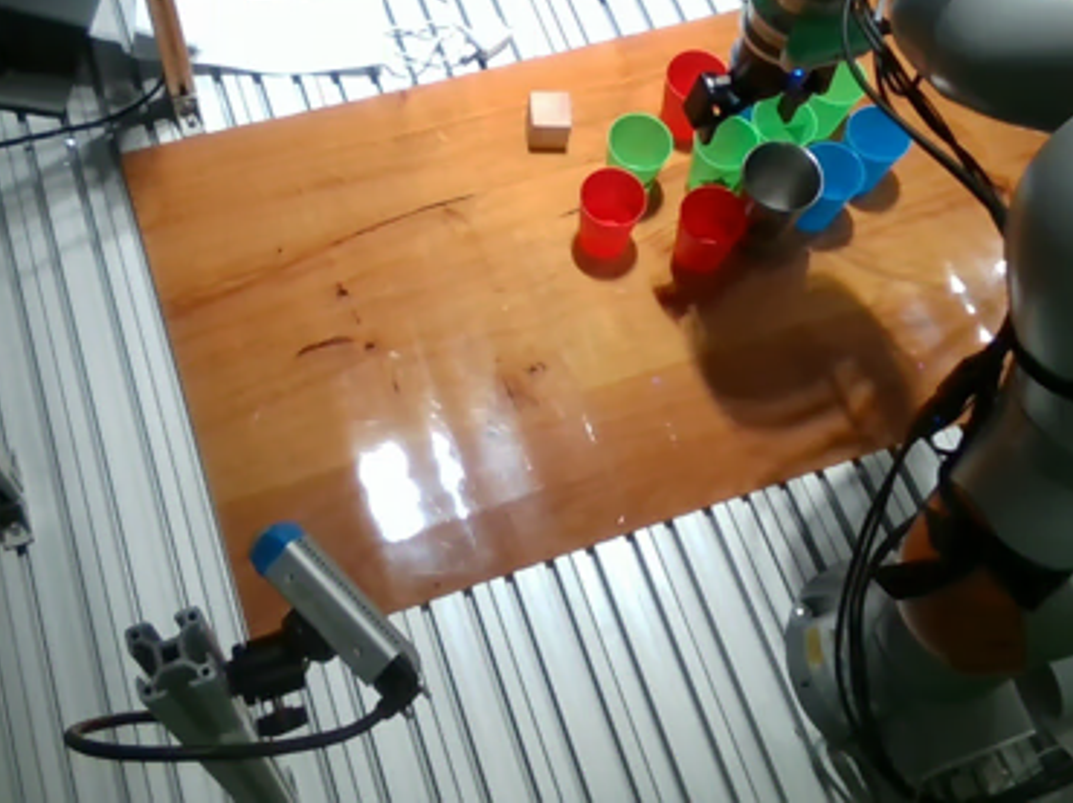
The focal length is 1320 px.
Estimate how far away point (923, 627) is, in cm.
96.8
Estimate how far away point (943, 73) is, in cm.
86.7
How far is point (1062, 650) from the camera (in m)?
0.95
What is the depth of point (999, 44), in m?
0.83
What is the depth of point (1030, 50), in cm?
82.3
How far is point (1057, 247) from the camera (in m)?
0.72
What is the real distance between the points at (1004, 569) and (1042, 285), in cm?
26.2
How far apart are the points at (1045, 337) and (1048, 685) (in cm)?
34.3
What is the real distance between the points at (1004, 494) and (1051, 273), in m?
0.23
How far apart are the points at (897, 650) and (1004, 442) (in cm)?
20.3
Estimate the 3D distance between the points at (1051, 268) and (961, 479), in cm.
25.9
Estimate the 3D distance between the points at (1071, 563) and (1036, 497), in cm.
5.6
